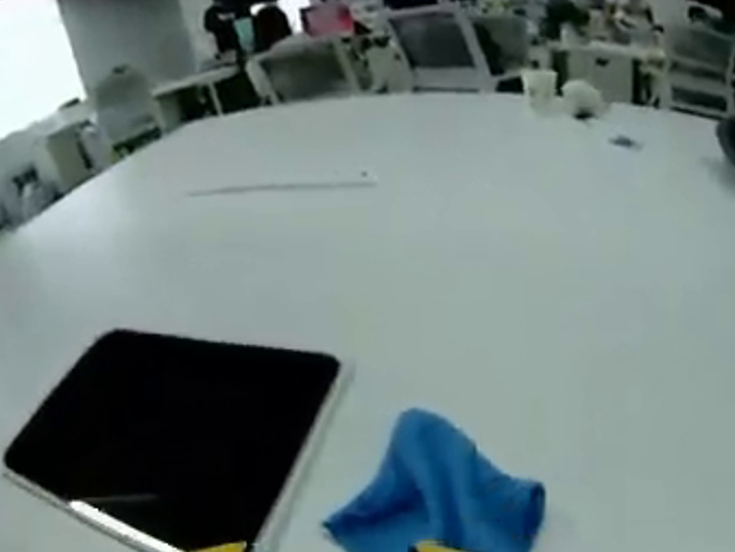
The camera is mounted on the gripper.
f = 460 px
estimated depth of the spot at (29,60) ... 3.872 meters
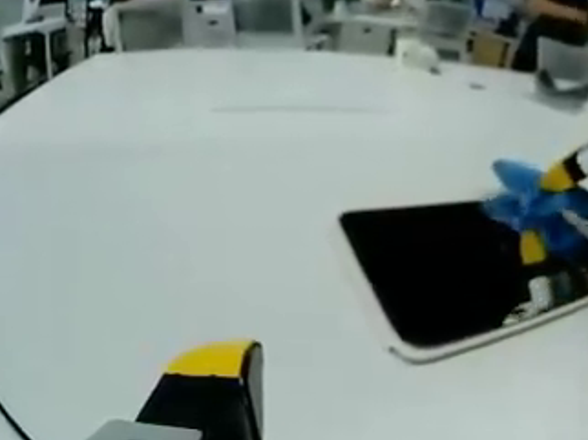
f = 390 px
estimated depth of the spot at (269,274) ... 0.278 meters
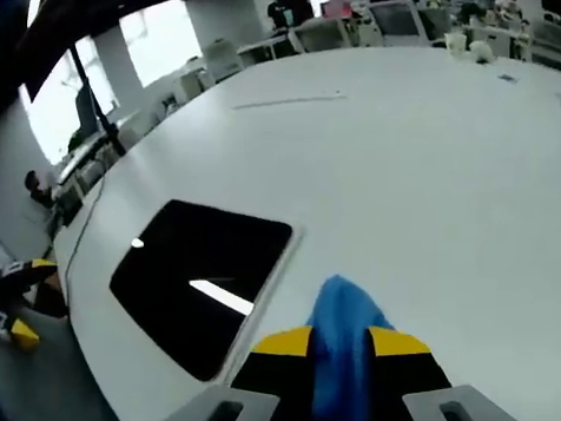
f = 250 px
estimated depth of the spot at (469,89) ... 0.341 meters
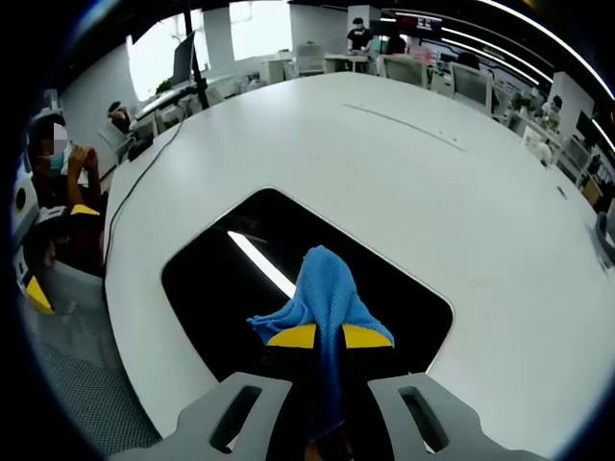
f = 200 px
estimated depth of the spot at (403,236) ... 0.174 meters
